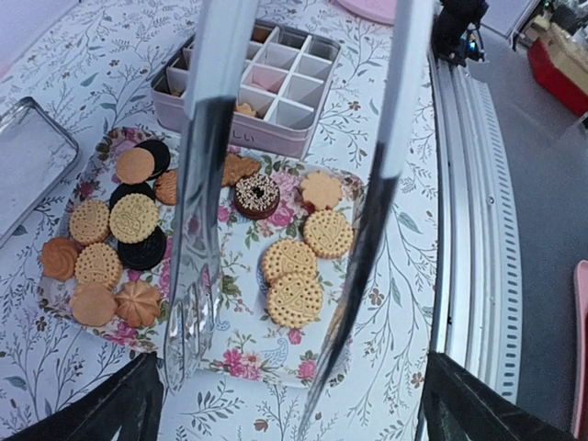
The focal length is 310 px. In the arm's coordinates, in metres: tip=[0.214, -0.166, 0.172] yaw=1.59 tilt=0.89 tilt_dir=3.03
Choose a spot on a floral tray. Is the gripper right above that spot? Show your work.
Floral tray: at (252, 348)
Spot straight below the gripper: (261, 360)
Gap right in the picture ~ -0.009 m
Gap up in the picture ~ 0.010 m
Picture right, in the arm's axes = (cos(yaw), sin(yaw)) = (cos(1.59), sin(1.59)) = (-0.019, 1.000)
Picture up, in the arm's axes = (-sin(yaw), cos(yaw)) = (-1.000, -0.019)
Move = gap right * picture right + gap up * picture up = -0.009 * (-0.019, 1.000) + 0.010 * (-1.000, -0.019) = (-0.010, -0.009) m
New position = tip + move = (0.214, -0.166) + (-0.010, -0.009) = (0.204, -0.175) m
Distance to move = sqrt((-0.010)**2 + (-0.009)**2) = 0.013 m
Lined up (within 0.02 m)? 0.013 < 0.02, so yes
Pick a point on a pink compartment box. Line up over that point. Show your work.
Pink compartment box: at (290, 63)
Spot straight below the gripper: (261, 360)
Gap right in the picture ~ 0.019 m
Gap up in the picture ~ 0.321 m
Picture right, in the arm's axes = (cos(yaw), sin(yaw)) = (cos(1.59), sin(1.59)) = (-0.019, 1.000)
Picture up, in the arm's axes = (-sin(yaw), cos(yaw)) = (-1.000, -0.019)
Move = gap right * picture right + gap up * picture up = 0.019 * (-0.019, 1.000) + 0.321 * (-1.000, -0.019) = (-0.321, 0.013) m
New position = tip + move = (0.214, -0.166) + (-0.321, 0.013) = (-0.107, -0.153) m
Distance to move = sqrt((-0.321)**2 + 0.013**2) = 0.321 m
Lined up before moving (within 0.02 m)? 0.321 >= 0.02, so no
